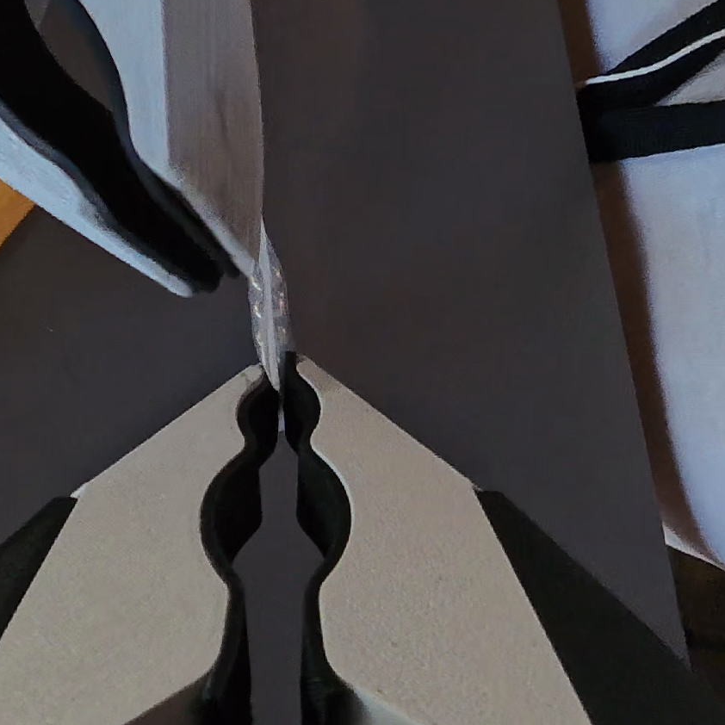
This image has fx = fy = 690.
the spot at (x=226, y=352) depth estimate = 17.8 cm
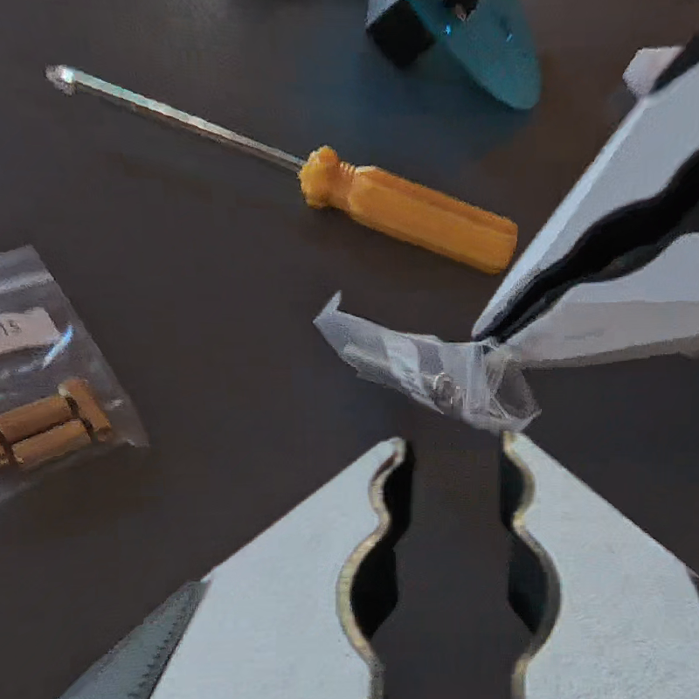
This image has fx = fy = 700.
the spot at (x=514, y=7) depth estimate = 32.9 cm
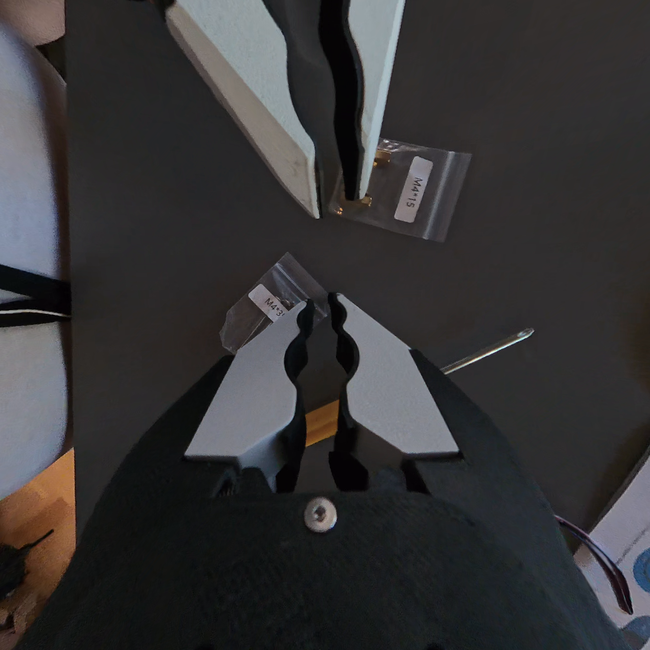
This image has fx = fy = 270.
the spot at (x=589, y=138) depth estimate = 12.5 cm
